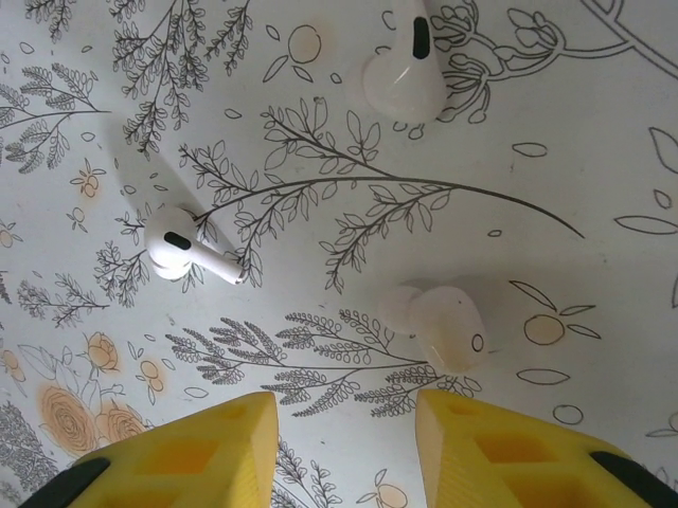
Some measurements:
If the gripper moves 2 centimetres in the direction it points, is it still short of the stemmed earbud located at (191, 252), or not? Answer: Yes
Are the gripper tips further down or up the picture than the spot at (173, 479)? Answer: Up
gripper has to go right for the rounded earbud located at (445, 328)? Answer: Yes
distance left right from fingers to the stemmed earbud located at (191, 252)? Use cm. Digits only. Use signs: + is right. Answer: -4.4
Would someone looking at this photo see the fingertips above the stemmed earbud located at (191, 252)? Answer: No
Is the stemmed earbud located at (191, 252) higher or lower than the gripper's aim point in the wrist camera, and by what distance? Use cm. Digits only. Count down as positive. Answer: -2.3
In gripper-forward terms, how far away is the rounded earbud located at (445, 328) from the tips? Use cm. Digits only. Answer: 1.3
